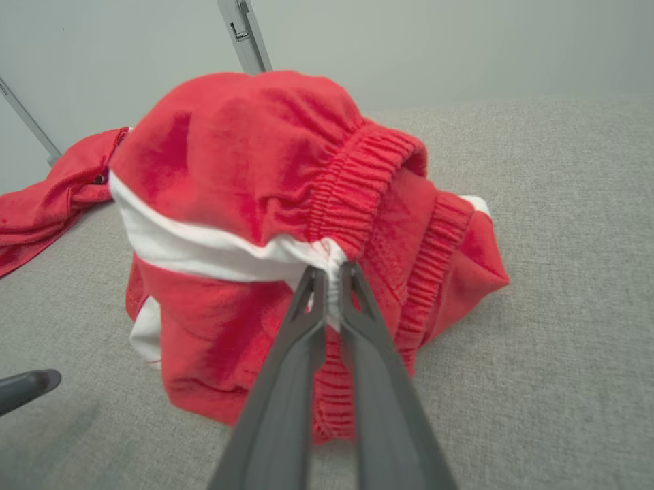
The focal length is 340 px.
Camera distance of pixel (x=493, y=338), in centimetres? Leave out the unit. 14.4
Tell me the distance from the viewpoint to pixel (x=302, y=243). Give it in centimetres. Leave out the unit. 9.7
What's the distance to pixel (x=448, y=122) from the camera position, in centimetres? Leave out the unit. 29.8
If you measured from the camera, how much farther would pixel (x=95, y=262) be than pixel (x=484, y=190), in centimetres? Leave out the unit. 5.7
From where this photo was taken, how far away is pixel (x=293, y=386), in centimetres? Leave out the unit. 6.2
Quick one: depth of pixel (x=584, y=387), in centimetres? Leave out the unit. 12.4
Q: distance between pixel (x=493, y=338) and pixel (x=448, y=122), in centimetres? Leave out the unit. 21.6
